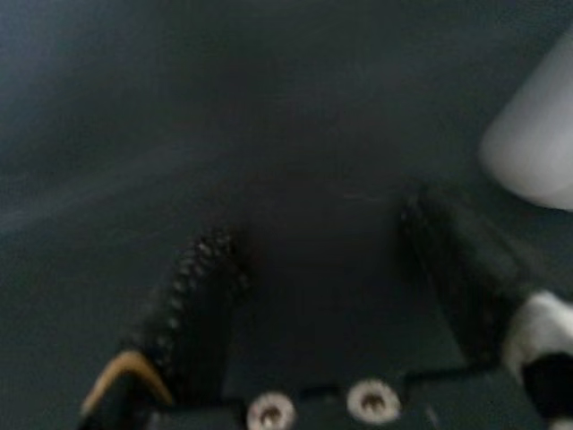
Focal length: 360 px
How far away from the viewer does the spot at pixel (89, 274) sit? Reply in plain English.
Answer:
Measured from the camera, the spot at pixel (89, 274) is 11.8 cm away.
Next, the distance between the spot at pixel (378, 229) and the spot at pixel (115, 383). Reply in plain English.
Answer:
The actual distance between the spot at pixel (378, 229) and the spot at pixel (115, 383) is close to 8.0 cm.
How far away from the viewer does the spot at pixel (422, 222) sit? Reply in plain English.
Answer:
The depth of the spot at pixel (422, 222) is 8.7 cm.
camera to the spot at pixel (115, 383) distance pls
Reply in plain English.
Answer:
The spot at pixel (115, 383) appears at a camera distance of 6.5 cm.
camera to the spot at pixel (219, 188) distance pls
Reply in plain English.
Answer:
Measured from the camera, the spot at pixel (219, 188) is 11.3 cm away.
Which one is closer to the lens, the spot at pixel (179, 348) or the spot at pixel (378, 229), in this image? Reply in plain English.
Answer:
From the camera's viewpoint, the closer of the spot at pixel (179, 348) and the spot at pixel (378, 229) is the spot at pixel (179, 348).
